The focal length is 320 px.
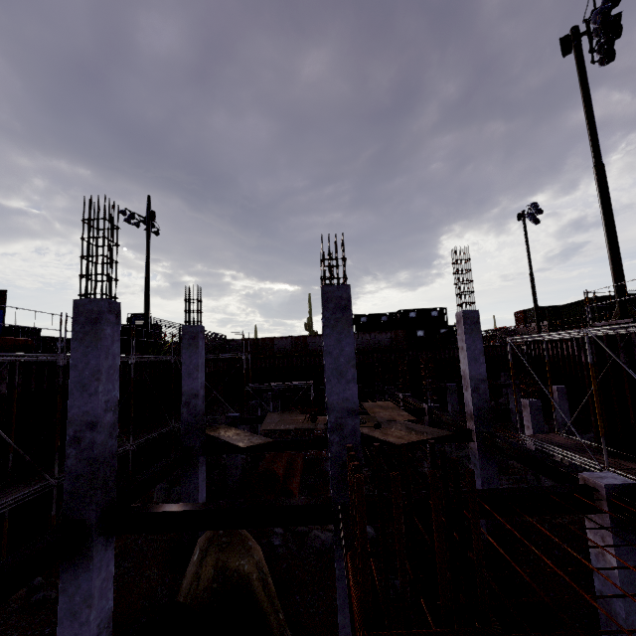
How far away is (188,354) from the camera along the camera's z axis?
11242 millimetres

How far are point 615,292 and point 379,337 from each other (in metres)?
27.7

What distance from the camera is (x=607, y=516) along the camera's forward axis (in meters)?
5.80

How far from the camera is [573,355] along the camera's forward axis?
22219 mm

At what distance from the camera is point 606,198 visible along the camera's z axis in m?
11.2

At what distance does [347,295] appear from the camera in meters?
6.36

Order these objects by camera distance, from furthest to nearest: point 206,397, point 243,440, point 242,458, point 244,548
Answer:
point 206,397 → point 242,458 → point 243,440 → point 244,548

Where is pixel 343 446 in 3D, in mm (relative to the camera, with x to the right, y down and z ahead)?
(477, 2422, 5984)

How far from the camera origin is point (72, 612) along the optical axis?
569cm

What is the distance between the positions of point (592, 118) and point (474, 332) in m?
9.04

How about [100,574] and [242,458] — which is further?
[242,458]

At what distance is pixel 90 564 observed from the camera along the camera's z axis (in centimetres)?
579

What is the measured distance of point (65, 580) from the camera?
575 cm

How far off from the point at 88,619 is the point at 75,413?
3.61 m

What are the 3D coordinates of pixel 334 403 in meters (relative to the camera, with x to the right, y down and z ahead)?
(0.31, 1.65, 6.09)

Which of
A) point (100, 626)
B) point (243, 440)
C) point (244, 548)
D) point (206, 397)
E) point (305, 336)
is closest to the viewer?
point (100, 626)

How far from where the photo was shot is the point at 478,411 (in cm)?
1085

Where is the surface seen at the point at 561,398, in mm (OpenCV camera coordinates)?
(15751, 5229, 20531)

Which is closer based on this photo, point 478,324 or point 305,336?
point 478,324

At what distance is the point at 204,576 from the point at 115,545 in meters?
6.47

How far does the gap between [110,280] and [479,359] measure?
11.2 m

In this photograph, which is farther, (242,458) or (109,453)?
(242,458)

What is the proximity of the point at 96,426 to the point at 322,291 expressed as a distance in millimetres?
5062
